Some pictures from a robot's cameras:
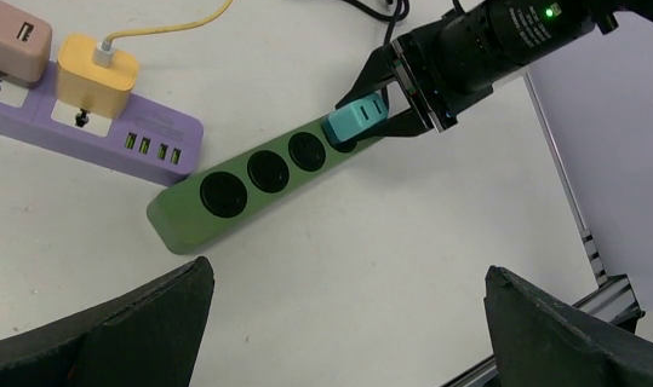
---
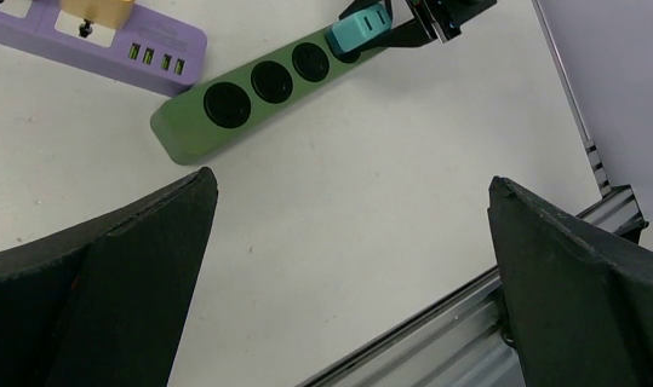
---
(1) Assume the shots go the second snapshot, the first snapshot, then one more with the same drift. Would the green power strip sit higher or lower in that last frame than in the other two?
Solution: lower
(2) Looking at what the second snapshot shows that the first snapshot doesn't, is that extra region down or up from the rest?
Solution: down
